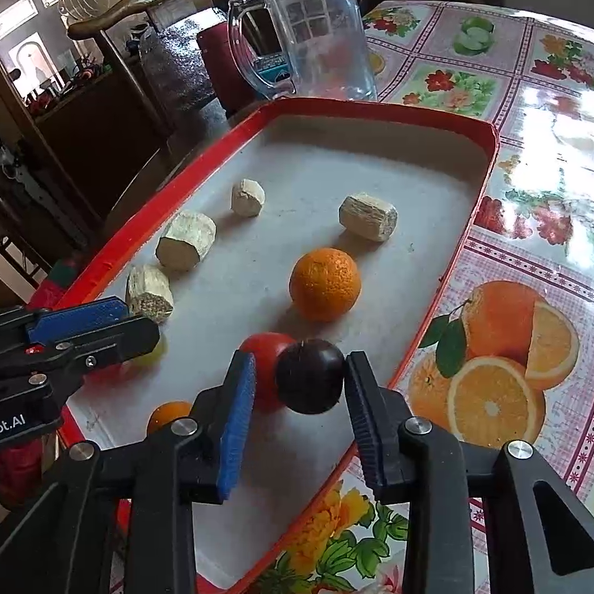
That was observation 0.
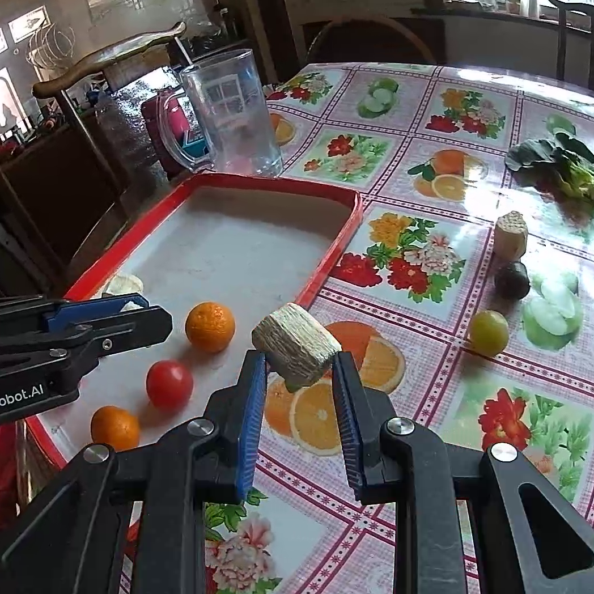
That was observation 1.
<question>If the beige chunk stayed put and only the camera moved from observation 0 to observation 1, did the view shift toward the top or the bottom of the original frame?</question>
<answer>the top</answer>
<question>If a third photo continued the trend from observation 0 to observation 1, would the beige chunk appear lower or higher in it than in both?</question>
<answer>lower</answer>
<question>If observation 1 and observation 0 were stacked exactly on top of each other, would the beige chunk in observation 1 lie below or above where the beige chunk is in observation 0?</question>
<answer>below</answer>
